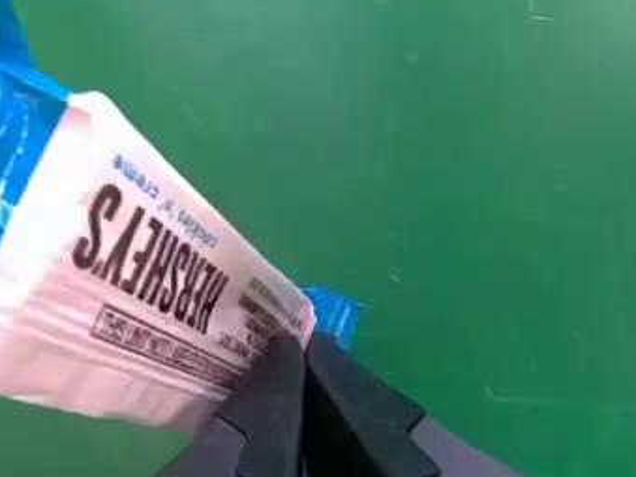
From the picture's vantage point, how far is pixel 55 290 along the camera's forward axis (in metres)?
0.06

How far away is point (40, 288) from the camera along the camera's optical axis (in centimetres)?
6.0

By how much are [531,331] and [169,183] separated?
0.231 feet

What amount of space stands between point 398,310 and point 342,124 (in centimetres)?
3.7

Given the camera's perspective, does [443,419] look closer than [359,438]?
No

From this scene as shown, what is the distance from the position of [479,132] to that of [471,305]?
0.108ft

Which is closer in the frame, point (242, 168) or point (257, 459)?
point (257, 459)

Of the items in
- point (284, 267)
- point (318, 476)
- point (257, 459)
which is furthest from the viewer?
point (284, 267)

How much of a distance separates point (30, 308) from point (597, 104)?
107 millimetres

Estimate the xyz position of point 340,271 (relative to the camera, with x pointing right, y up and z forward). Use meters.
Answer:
(0.004, -0.006, 0.112)

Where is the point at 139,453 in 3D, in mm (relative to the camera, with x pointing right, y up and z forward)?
(-32, -38, 103)

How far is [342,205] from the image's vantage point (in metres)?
0.12

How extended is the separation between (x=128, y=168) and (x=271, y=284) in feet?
0.11

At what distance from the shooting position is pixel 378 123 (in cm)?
12.0

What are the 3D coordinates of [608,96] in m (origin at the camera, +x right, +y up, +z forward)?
(0.054, 0.026, 0.121)

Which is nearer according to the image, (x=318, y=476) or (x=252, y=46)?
(x=318, y=476)

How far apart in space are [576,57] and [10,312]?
112mm

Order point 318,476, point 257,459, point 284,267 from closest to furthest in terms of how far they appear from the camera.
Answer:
point 257,459, point 318,476, point 284,267

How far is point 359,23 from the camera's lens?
0.13m

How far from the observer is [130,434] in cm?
10.4

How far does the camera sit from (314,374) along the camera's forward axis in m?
0.09

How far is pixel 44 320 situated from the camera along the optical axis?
61mm

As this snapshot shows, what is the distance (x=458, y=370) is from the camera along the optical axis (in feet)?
0.35
